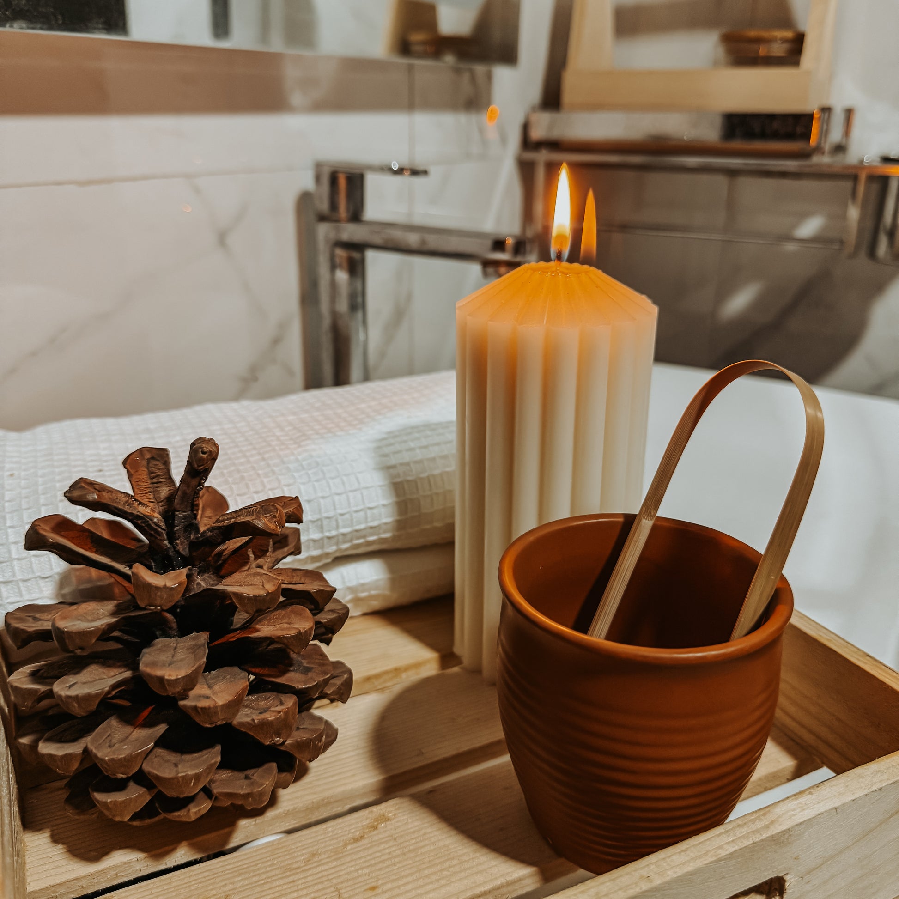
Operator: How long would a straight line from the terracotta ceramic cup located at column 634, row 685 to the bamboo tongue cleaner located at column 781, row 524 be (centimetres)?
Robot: Approx. 6.3 cm
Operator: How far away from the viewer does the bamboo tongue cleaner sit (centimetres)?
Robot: Approx. 36.1 cm
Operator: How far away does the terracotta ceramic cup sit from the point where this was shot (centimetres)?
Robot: Approx. 34.8 cm
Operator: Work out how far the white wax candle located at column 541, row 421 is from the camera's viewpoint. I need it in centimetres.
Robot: Approx. 43.0 cm
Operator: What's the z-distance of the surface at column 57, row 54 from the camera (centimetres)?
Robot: Approx. 55.8 cm
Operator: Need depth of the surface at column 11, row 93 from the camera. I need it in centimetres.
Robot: Approx. 54.7 cm
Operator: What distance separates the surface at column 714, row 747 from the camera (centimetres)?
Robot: Approx. 35.6 cm
